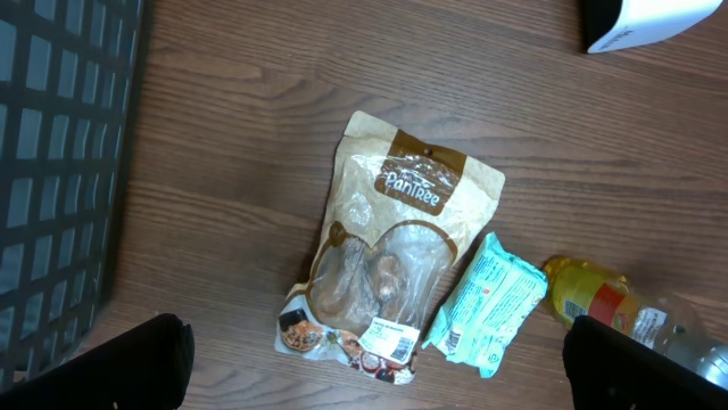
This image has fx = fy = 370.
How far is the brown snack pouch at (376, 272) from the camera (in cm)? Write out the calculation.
Physical span ≈ 21.3 cm
Edge pixels: (340, 362), (430, 145)
Apparent span = √((430 - 340)² + (362 - 145)²) = 235 px
Depth = focal length × physical span / apparent span = 370 × 21.3 / 235 = 33.5 cm
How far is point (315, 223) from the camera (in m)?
0.349
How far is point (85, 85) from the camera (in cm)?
22.7
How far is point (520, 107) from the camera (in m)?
0.351
